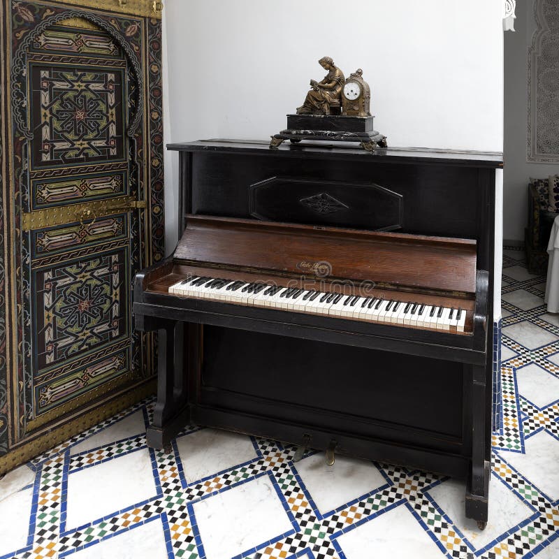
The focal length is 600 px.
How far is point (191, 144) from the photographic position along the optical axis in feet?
9.16

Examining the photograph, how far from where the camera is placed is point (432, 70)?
284cm

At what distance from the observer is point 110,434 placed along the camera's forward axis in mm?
3068

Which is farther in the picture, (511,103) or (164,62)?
(511,103)

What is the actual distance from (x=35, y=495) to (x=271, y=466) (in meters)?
1.04

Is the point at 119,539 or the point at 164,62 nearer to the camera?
the point at 119,539

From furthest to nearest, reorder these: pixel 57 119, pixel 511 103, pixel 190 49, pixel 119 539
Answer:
pixel 511 103 → pixel 190 49 → pixel 57 119 → pixel 119 539

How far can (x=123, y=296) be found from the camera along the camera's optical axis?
321 cm

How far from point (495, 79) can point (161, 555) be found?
2.46 meters

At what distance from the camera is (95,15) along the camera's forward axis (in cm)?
280

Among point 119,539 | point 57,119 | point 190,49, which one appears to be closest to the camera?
point 119,539

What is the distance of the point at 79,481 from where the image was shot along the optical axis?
2678 mm

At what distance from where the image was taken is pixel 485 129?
2795 millimetres

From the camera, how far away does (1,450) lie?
8.82ft

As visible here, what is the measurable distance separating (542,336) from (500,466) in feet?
6.31

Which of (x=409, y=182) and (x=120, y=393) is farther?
(x=120, y=393)

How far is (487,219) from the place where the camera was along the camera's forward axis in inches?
95.8

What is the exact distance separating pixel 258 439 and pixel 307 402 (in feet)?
1.17

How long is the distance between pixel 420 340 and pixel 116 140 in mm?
1825

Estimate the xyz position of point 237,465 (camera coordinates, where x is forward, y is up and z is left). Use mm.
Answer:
(2822, -874, 196)

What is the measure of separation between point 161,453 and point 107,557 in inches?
28.6

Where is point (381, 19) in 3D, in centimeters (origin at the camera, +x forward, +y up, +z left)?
(288, 125, -49)

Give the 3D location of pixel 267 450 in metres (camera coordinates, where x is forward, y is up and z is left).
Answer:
(2.95, -0.84, 0.06)
